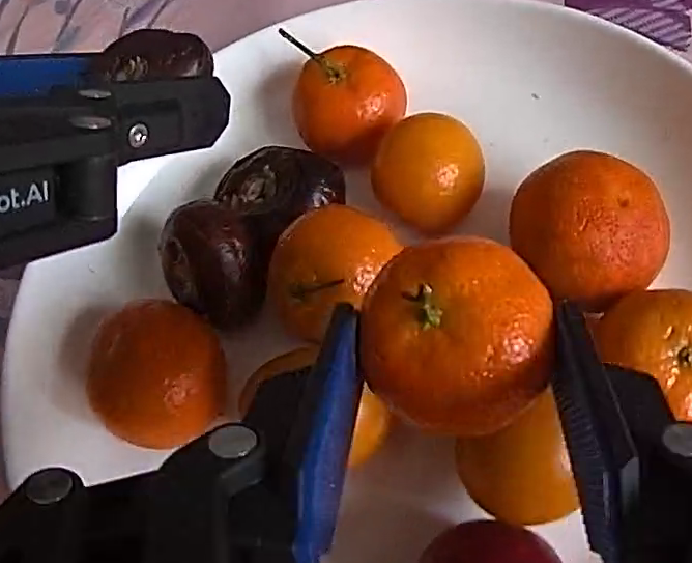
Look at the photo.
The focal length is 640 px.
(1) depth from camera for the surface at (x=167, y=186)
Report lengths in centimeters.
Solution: about 22.7 centimeters
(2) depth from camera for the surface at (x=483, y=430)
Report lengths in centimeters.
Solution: about 11.5 centimeters
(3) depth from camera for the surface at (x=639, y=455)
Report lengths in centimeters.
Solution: about 7.4 centimeters
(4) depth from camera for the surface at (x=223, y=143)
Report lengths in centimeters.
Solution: about 23.1 centimeters
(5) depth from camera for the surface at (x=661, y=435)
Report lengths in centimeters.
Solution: about 7.5 centimeters
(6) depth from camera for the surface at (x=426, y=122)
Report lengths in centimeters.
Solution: about 18.5 centimeters
